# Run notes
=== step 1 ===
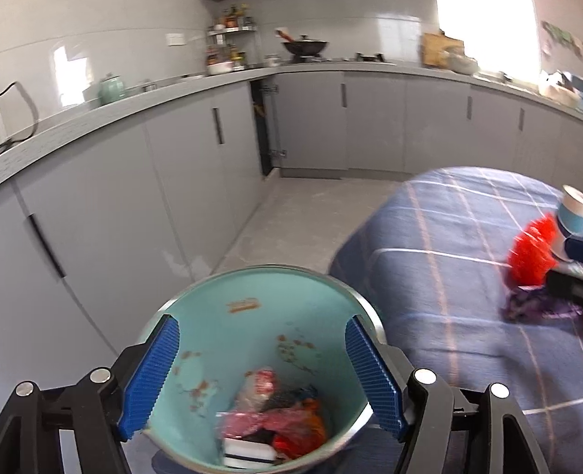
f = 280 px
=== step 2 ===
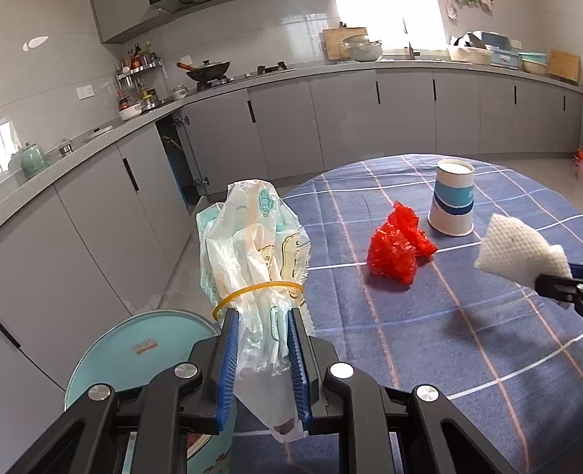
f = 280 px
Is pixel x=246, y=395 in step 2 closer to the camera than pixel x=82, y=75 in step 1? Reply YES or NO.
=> YES
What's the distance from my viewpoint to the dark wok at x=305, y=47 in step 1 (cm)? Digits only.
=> 162
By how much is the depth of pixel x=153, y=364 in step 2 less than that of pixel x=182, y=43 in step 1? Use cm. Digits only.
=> 114
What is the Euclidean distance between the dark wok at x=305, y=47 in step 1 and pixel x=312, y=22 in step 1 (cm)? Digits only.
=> 46
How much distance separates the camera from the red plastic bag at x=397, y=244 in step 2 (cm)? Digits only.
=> 28
